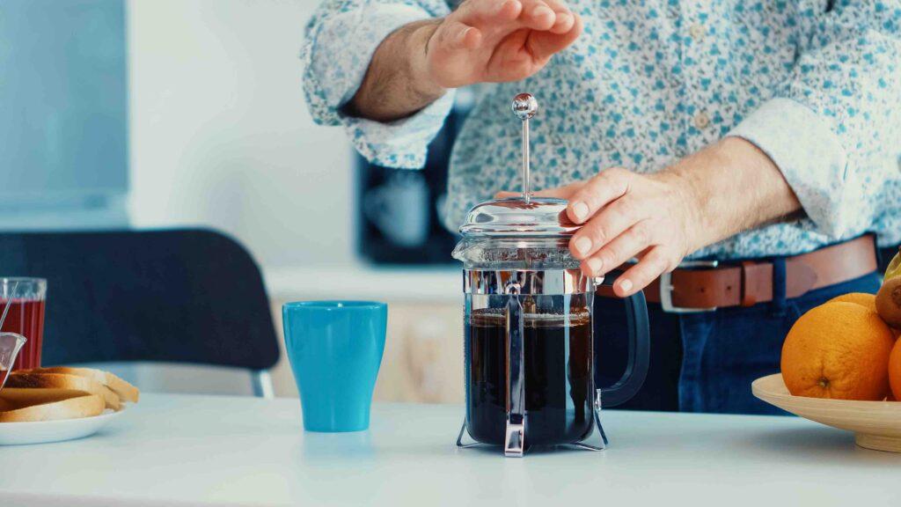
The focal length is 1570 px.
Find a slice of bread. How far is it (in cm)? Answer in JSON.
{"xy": [98, 377], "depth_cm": 125.6}
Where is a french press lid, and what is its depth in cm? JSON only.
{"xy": [522, 230], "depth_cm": 110.2}
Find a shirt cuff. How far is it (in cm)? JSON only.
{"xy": [802, 157], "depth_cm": 140.1}
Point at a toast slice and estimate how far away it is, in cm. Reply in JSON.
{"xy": [63, 386], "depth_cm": 122.2}
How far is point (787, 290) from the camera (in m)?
1.593
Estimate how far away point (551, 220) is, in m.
1.107
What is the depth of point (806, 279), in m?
1.605
